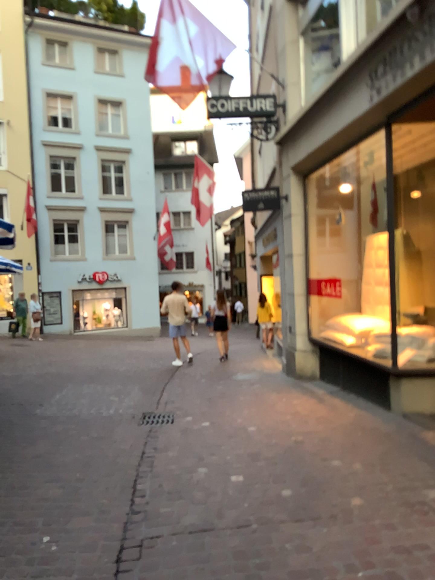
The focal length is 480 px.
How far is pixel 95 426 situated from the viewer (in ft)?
15.3

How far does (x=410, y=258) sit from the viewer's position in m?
4.61

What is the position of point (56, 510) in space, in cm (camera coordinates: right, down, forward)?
(-100, 142, 299)

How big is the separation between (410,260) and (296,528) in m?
2.91

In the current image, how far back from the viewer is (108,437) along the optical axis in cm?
434

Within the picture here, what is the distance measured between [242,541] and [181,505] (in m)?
0.59

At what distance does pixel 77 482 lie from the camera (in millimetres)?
3393

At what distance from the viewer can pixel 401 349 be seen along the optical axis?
4.61 metres

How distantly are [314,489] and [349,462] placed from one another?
1.68 feet

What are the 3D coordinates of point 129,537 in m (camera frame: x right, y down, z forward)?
(-0.49, 1.41, 2.65)

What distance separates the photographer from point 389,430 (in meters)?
4.06

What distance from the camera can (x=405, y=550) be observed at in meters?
2.34

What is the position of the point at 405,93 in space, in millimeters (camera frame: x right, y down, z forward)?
(1539, -1553, 3879)

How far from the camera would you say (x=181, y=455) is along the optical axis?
151 inches

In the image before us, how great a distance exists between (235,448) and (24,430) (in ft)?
6.74

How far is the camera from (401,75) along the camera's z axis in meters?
3.84
